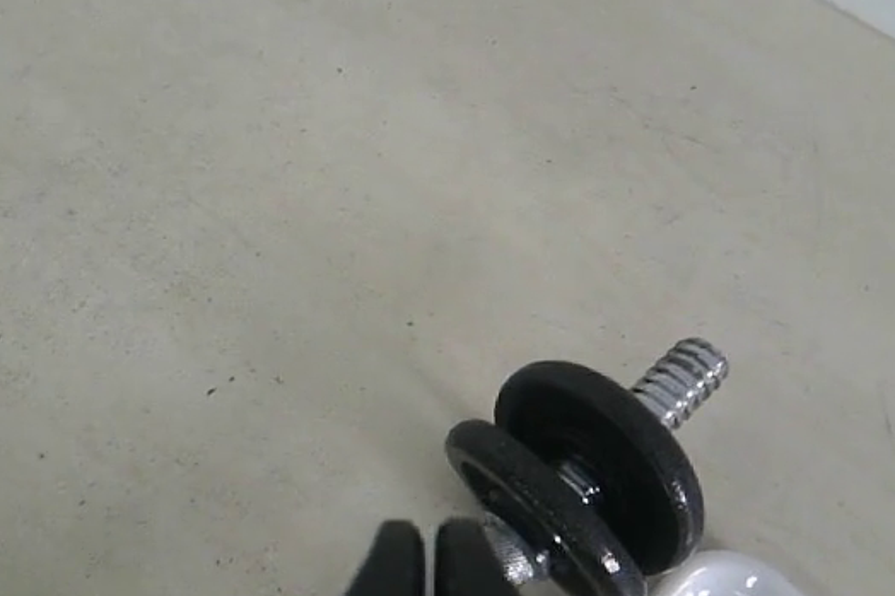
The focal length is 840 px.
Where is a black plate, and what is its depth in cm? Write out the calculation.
Pixel: (559, 407)
Edges: (524, 368), (697, 543)
Size in pixels = sqrt((697 - 524)^2 + (543 - 368)^2) = 246 px
True size ≈ 8.8 cm
Depth = focal length * true size / size in pixels = 840 * 8.8 / 246 = 30.0 cm
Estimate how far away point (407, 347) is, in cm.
39.8
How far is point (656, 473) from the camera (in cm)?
28.4
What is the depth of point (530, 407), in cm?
32.2
